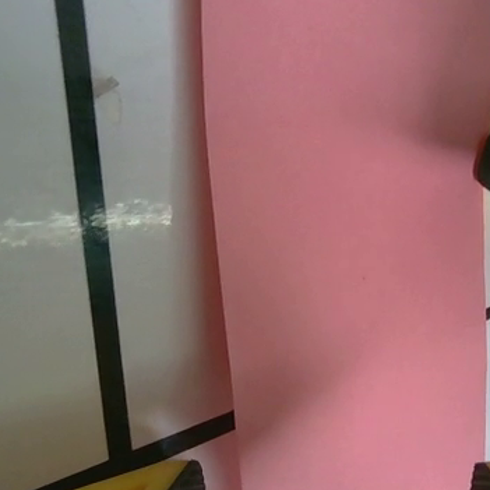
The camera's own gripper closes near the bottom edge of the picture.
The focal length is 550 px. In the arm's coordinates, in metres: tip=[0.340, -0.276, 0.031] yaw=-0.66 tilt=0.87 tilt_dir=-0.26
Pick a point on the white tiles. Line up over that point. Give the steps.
White tiles: at (11, 226)
Where the gripper would land: (255, 447)
Gap right in the picture: about -0.040 m
Gap up in the picture: about 0.045 m
Picture right, in the arm's axes = (cos(yaw), sin(yaw)) = (cos(-0.66), sin(-0.66)) = (0.790, -0.613)
Picture up, in the arm's axes = (-sin(yaw), cos(yaw)) = (0.613, 0.790)
Move = gap right * picture right + gap up * picture up = -0.040 * (0.790, -0.613) + 0.045 * (0.613, 0.790) = (-0.004, 0.060) m
Goal = tip + move = (0.340, -0.276) + (-0.004, 0.060) = (0.336, -0.216) m
Distance to move = sqrt((-0.004)^2 + 0.060^2) = 0.060 m
Lined up before the move (within 0.02 m)? 0.060 >= 0.02, so no
